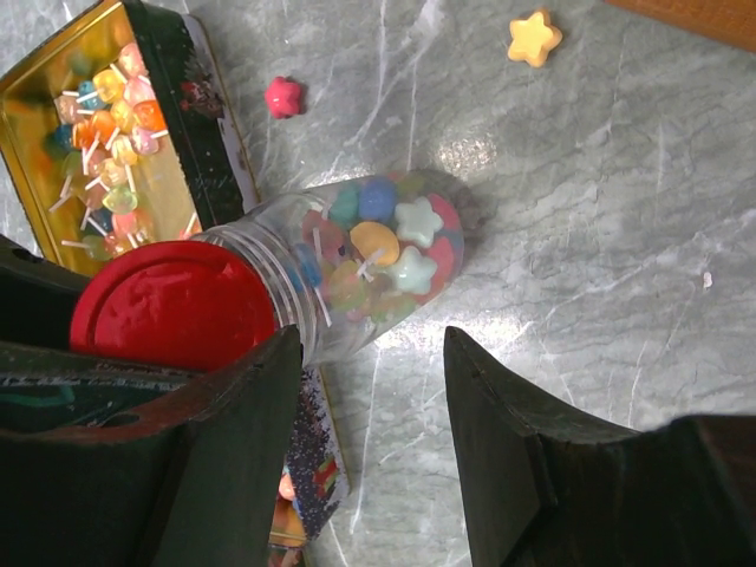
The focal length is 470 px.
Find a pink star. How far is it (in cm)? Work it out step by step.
Location: (285, 93)
Edge pixels: (282, 77), (282, 117)
Size in pixels = 117 - 77 = 40 px
Physical size ≈ 2.2 cm
Depth = focal length · physical size / size in pixels = 470 · 2.2 / 40 = 25.9 cm
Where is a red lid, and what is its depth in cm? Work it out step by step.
Location: (171, 304)
Edge pixels: (85, 290), (273, 316)
Size in pixels = √((273 - 85)² + (316 - 290)²) = 190 px
Physical size ≈ 5.5 cm
Depth = focal length · physical size / size in pixels = 470 · 5.5 / 190 = 13.6 cm
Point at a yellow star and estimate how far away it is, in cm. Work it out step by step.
Location: (534, 34)
Edge pixels: (512, 35), (560, 39)
Size in pixels = √((560 - 512)² + (39 - 35)²) = 48 px
Physical size ≈ 2.1 cm
Depth = focal length · physical size / size in pixels = 470 · 2.1 / 48 = 20.6 cm
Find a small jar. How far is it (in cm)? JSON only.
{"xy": [352, 254], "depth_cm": 19.4}
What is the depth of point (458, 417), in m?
0.117
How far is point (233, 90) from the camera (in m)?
0.298
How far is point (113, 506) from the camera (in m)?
0.055
